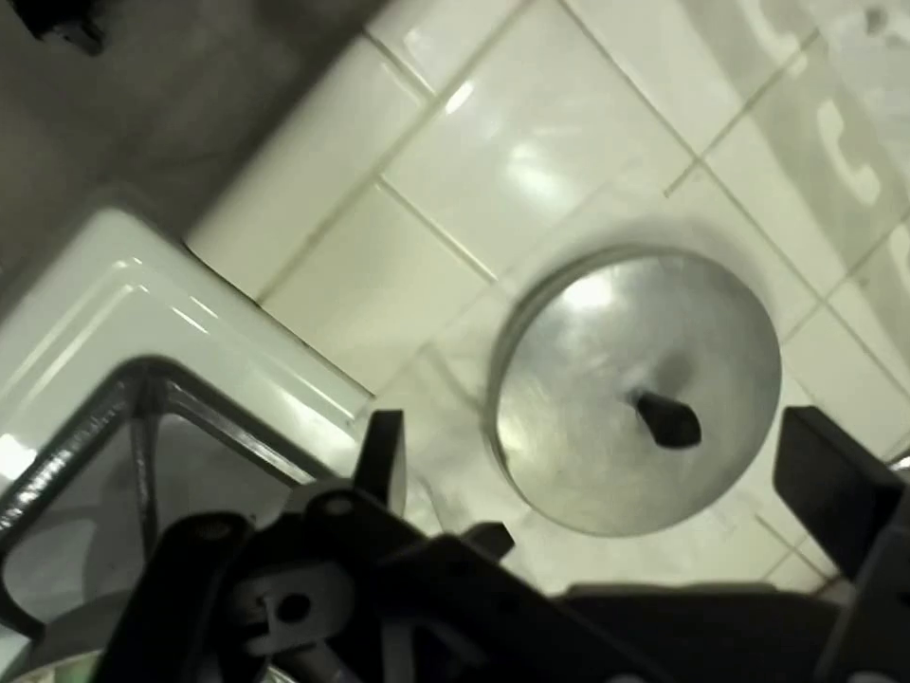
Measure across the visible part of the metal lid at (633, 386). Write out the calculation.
Physical span: about 15.1 cm
Endpoints: (613, 536), (653, 246)
Span in the image = sqrt((653 - 613)^2 + (536 - 246)^2) = 293 px
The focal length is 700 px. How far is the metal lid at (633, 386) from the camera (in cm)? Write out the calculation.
Distance from the camera = focal length * physical span / span in the image = 700 * 15.1 / 293 = 36.1 cm
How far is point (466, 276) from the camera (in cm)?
33.6
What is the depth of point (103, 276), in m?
0.30
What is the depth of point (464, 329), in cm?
34.3
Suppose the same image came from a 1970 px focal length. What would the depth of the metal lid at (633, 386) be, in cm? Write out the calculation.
Distance from the camera = focal length * physical span / span in the image = 1970 * 15.1 / 293 = 101.5 cm
